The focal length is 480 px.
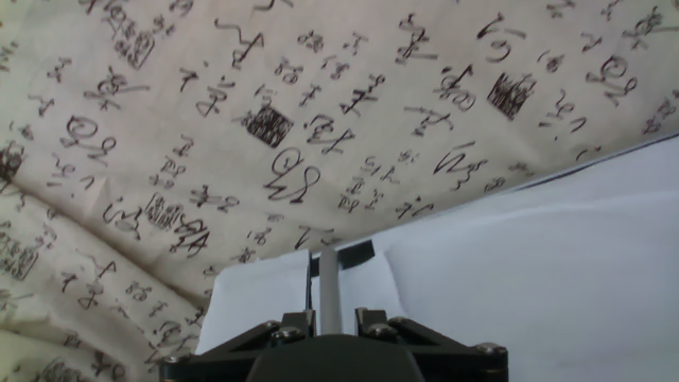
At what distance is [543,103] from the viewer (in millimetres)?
396

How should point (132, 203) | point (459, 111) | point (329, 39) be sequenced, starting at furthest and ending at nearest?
point (132, 203), point (459, 111), point (329, 39)

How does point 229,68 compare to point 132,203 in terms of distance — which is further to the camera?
point 132,203

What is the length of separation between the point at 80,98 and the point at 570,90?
393 mm

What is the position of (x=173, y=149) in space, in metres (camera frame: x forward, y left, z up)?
(0.410, 0.144, 0.032)

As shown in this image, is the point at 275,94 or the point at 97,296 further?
the point at 97,296

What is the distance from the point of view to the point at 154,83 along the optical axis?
14.98 inches

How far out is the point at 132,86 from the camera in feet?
1.250

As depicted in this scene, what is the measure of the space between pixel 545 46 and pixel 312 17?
0.593 ft

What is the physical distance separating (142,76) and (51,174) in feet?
0.421

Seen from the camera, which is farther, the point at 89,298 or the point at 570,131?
the point at 89,298

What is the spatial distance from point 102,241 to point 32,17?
7.93 inches

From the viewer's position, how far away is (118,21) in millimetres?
356

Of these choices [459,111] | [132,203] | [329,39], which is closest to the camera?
[329,39]

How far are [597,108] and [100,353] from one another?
1.680 ft

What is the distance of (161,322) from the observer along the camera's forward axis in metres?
0.488

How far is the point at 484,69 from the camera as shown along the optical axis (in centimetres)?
38.0

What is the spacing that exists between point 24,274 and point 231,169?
8.97 inches

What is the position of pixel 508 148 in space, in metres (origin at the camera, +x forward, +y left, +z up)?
(0.417, -0.144, 0.033)

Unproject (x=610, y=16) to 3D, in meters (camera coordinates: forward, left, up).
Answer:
(0.360, -0.200, 0.127)

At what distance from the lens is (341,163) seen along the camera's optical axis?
1.388 ft

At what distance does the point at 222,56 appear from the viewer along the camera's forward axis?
0.372 m

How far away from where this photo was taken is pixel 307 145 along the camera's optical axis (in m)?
0.413
